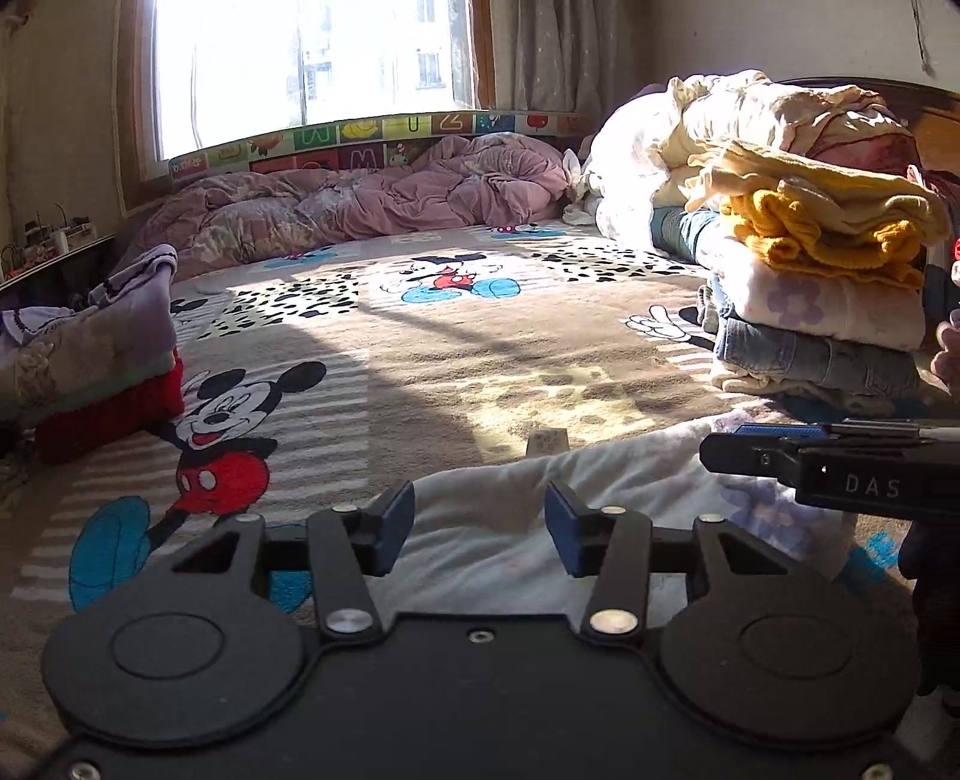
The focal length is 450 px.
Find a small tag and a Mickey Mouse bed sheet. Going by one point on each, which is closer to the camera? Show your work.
Small tag: pixel (548, 440), depth ≈ 36.1 cm
Mickey Mouse bed sheet: pixel (341, 372), depth ≈ 49.0 cm
Depths: 36.1 < 49.0
Closer: small tag
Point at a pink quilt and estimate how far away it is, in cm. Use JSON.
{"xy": [498, 180], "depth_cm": 135.6}
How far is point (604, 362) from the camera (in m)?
0.484
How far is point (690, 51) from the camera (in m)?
1.292
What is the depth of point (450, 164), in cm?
147.2
